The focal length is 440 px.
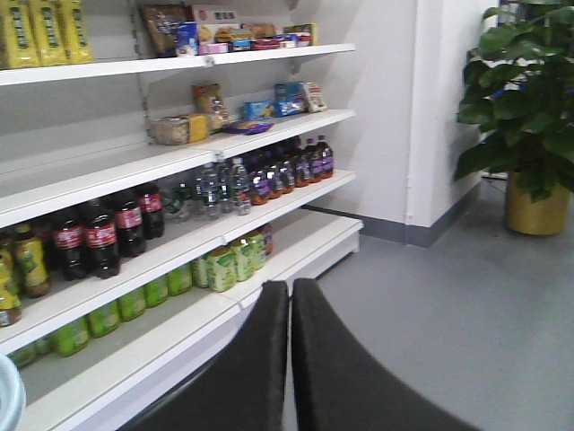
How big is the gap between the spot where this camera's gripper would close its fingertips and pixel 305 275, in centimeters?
179.5

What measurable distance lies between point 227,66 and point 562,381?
1.638m

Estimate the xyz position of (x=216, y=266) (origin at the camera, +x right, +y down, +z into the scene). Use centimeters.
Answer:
(-25.0, 23.4, 161.0)

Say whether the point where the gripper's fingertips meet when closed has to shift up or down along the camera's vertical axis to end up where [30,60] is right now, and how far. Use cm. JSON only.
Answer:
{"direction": "up", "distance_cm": 36.9}

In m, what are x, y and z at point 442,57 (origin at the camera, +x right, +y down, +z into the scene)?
(0.677, -0.624, 1.922)

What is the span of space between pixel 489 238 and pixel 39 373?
6.615ft

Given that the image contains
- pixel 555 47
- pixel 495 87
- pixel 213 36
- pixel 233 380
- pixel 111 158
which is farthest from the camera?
pixel 495 87

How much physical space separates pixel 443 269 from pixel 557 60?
98.6 centimetres

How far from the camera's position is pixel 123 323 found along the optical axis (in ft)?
4.950

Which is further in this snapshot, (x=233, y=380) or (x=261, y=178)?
(x=261, y=178)

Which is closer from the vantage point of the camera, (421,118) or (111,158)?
(111,158)

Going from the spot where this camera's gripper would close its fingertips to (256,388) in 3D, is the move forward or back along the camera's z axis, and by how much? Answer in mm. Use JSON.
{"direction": "back", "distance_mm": 51}

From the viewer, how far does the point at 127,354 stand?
4.490ft

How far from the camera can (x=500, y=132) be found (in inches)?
83.15

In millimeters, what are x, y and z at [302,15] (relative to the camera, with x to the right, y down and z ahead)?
(86, -932, 2231)

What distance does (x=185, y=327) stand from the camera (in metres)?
1.483

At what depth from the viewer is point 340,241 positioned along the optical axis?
2.061m

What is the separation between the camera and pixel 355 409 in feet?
0.209

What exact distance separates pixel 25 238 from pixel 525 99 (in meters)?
1.984

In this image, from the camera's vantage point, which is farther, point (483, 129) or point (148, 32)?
point (483, 129)

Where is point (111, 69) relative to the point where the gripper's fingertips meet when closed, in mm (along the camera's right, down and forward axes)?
(-429, -356, 981)

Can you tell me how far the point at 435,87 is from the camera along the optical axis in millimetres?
1953

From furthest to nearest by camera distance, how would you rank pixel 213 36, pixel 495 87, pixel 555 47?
pixel 495 87
pixel 555 47
pixel 213 36

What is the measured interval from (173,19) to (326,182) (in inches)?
35.98

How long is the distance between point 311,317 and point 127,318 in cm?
156.1

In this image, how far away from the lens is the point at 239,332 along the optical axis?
88mm

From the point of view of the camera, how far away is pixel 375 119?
216.8 centimetres
